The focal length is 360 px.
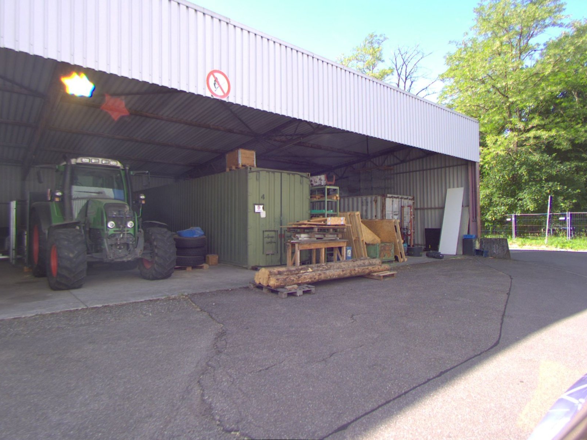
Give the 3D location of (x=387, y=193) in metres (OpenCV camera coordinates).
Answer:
(4.20, -1.15, 16.42)

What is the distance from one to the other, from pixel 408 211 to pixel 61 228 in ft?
46.4

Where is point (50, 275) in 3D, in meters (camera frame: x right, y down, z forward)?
(-5.06, 1.12, 7.41)

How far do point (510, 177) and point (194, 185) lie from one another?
2447cm

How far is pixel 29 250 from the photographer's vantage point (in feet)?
32.2

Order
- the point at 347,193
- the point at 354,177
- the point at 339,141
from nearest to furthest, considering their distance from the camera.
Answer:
the point at 339,141, the point at 347,193, the point at 354,177

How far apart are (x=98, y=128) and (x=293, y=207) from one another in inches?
324

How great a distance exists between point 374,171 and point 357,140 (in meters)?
1.94

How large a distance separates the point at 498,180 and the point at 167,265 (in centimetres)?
2383

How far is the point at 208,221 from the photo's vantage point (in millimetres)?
12116

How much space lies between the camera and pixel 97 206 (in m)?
8.10

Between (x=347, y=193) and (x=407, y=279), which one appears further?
(x=347, y=193)

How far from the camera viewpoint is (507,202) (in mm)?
25057

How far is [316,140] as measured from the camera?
17203 mm

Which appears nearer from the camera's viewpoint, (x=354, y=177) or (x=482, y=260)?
(x=482, y=260)

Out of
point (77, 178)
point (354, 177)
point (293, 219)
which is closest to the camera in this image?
point (77, 178)

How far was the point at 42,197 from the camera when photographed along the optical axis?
1025 centimetres

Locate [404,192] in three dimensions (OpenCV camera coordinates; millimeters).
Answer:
(5638, -1336, 18722)

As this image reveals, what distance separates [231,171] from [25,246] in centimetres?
603

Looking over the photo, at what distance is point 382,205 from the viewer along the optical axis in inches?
649

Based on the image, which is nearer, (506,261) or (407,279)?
(407,279)

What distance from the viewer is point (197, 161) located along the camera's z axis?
19.3 meters

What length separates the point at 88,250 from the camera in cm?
848
